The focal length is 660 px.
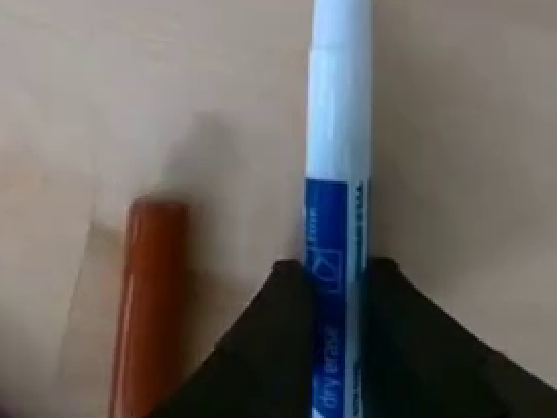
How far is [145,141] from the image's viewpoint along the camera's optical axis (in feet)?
0.269

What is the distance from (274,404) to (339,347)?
0.023 metres

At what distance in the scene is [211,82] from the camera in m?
0.079

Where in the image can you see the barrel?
[331,245]

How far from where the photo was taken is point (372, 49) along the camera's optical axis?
2.98 inches

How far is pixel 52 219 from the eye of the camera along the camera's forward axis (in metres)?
0.086

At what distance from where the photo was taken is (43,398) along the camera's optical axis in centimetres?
9.2

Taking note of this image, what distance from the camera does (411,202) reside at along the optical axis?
79mm

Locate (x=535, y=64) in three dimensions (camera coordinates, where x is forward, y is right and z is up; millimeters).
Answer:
(73, 29, 16)

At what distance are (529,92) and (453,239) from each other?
0.063 ft

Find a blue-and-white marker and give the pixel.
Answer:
(335,160)

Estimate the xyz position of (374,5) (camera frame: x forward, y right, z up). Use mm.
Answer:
(75, 11, 23)

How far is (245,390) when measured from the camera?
6.5cm

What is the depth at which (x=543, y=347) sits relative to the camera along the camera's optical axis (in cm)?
8.1
